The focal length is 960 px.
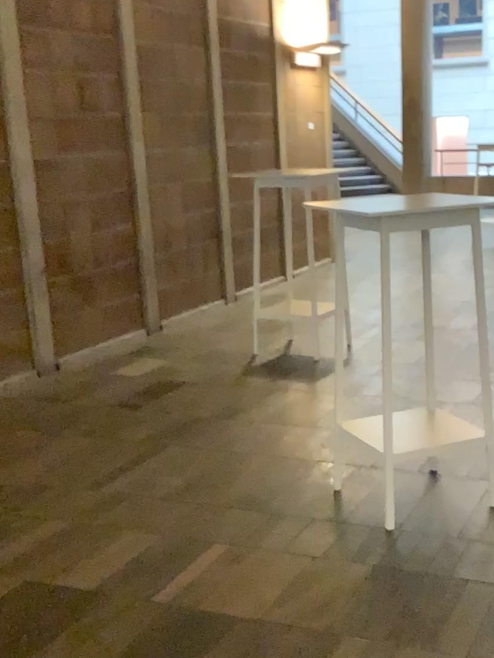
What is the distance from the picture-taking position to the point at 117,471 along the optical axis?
168 inches

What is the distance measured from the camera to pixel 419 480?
3.89 meters

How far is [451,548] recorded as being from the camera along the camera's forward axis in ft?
10.8

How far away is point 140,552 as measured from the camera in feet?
11.3

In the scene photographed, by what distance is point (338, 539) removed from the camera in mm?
3444

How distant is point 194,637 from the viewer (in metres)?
2.84

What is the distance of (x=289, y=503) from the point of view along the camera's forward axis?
3.80 meters

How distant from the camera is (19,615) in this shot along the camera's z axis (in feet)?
10.0
